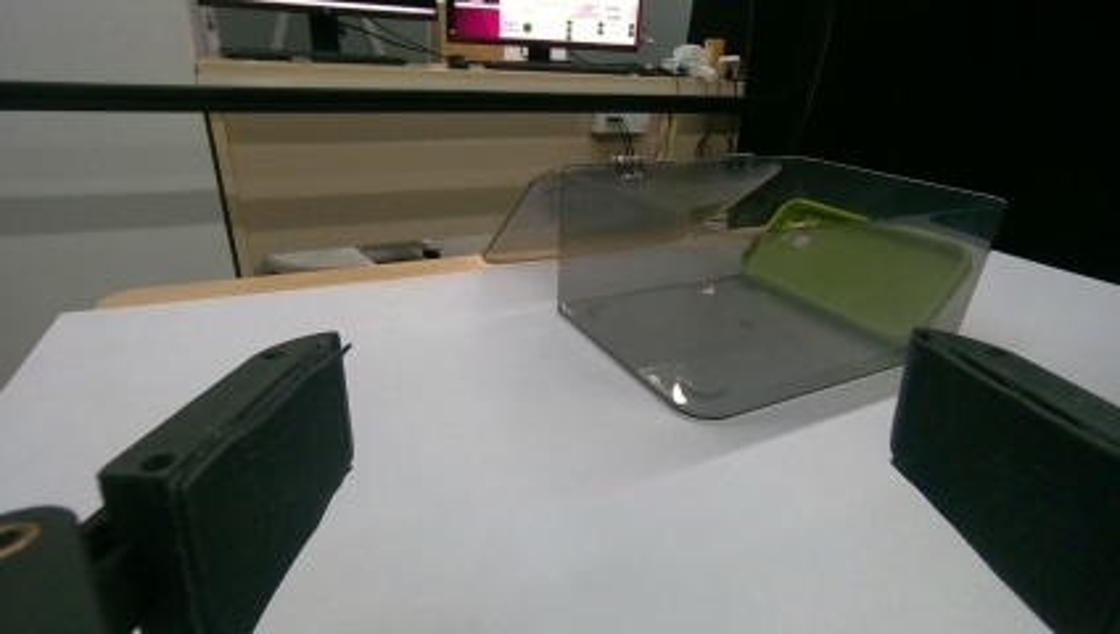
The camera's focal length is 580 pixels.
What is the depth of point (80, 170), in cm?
110.5
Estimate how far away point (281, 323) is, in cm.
36.4
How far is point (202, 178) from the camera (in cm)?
120.4
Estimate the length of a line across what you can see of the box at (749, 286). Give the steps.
Real size ≈ 25.7 cm
Opposite edges: (558, 292), (975, 281)
Size in pixels = √((975 - 558)² + (292 - 281)²) = 417 px
